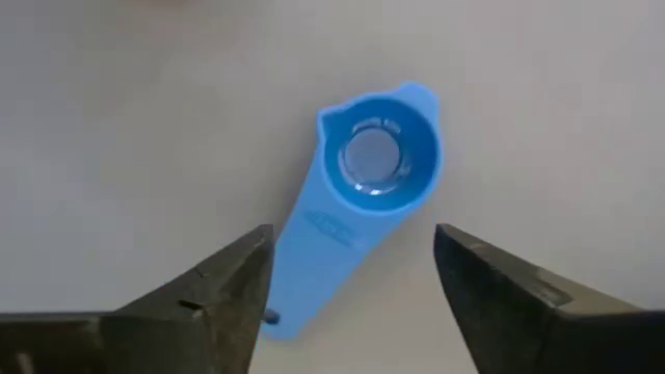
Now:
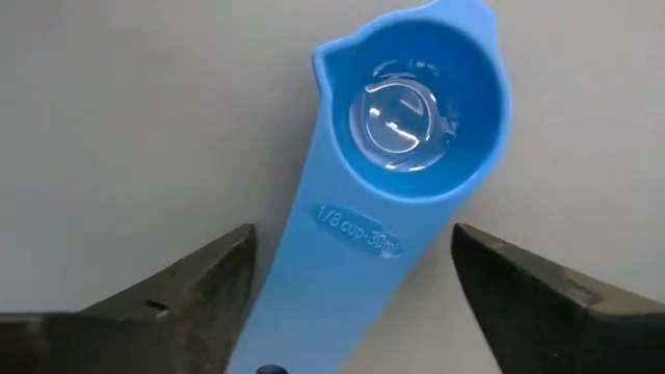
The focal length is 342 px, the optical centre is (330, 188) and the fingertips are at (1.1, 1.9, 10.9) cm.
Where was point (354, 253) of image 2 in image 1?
[337, 242]
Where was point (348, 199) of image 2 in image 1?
[331, 209]
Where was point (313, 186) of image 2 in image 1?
[308, 198]
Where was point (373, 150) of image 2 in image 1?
[352, 176]
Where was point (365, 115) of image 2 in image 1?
[348, 154]
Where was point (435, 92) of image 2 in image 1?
[398, 142]
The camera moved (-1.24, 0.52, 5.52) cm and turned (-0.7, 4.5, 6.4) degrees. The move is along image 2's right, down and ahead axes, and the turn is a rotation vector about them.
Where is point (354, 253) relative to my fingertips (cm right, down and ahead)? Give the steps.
Match in image 1: (337, 242)
Lens distortion: small
Without the rotation = (337, 242) rotated by (0.7, -4.5, -6.4) degrees = (316, 238)
Parallax in x = 316 − 354 = -38 px
Pixels from centre = 316 − 330 = -14 px
Depth = (focal length × move right − pixels from centre × move ahead) / parallax = (342 × (-1.24) − (-14) × 5.52) / (-38) = (-424.08 − (-77.28)) / (-38) = -346.8 / (-38) = 9.1 cm
Right of the camera = (x − centre x) × depth / focal length = (354 − 330) × 9.1 / 342 = 0.6 cm
Down from the camera = (y − centre y) × depth / focal length = (253 − 188) × 9.1 / 342 = 1.7 cm
From the fingertips = (right, down, depth) − fingertips = (0.6, 1.7, 9.1) − (1.1, 1.9, 10.9) = (-0.5, -0.2, -1.8) cm
Would closing now pinch that exact spot? yes
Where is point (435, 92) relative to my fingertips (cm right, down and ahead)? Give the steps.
Match in image 1: (398, 142)
Lens distortion: small
Without the rotation = (398, 142) rotated by (0.7, -4.5, -6.4) degrees = (365, 133)
Parallax in x = 365 − 435 = -70 px
Pixels from centre = 365 − 330 = 35 px
Depth = (focal length × move right − pixels from centre × move ahead) / parallax = (342 × (-1.24) − 35 × 5.52) / (-70) = (-424.08 − 193.2) / (-70) = -617.28 / (-70) = 8.8 cm
Right of the camera = (x − centre x) × depth / focal length = (435 − 330) × 8.8 / 342 = 2.7 cm
Down from the camera = (y − centre y) × depth / focal length = (92 − 188) × 8.8 / 342 = -2.5 cm
From the fingertips = (right, down, depth) − fingertips = (2.7, -2.5, 8.8) − (1.1, 1.9, 10.9) = (1.6, -4.4, -2.1) cm
Would closing now pinch that exact spot? no
